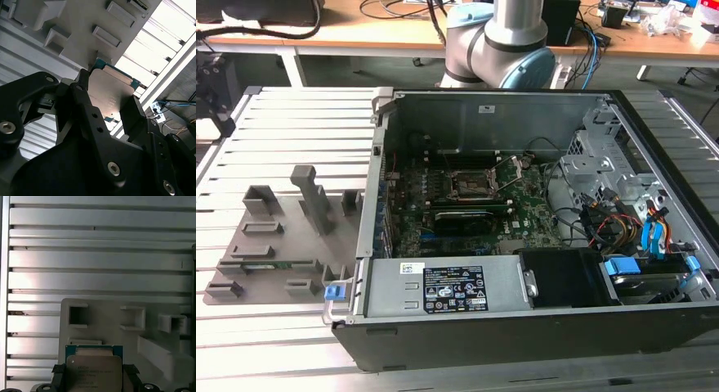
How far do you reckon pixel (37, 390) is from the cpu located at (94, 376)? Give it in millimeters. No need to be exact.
As the crow flies, pixel (37, 390) to the cpu located at (94, 376) is 49 millimeters.
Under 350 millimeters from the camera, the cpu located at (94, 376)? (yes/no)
yes
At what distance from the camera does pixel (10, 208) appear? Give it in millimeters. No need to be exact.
The z-distance from the camera to pixel (10, 208) is 346 millimeters.
